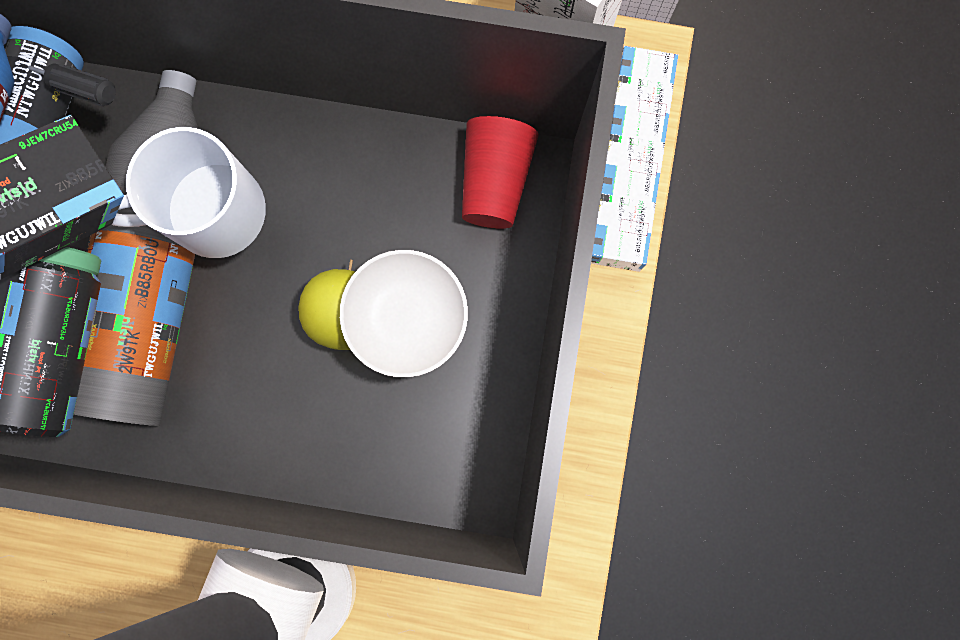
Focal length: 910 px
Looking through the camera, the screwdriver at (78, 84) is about 29 in away.
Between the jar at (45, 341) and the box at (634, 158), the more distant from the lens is the box.
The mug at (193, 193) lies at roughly 31 in from the camera.
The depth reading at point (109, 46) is 32 in.
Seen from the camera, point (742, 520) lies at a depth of 68 in.
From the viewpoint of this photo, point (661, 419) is 69 in away.
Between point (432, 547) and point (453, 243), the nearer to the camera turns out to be point (432, 547).
